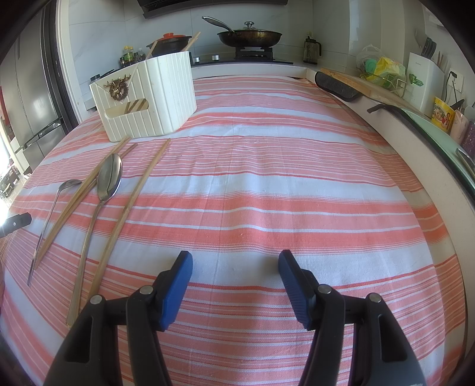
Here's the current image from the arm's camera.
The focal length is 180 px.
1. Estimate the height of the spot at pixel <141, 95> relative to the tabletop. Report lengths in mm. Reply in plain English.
It's 71 mm up.
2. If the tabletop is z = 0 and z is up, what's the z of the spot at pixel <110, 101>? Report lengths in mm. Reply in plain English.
Its height is 78 mm.
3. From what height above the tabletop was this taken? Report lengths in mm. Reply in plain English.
It's 118 mm up.
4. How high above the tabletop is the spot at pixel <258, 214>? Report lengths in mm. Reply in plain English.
It's 0 mm up.
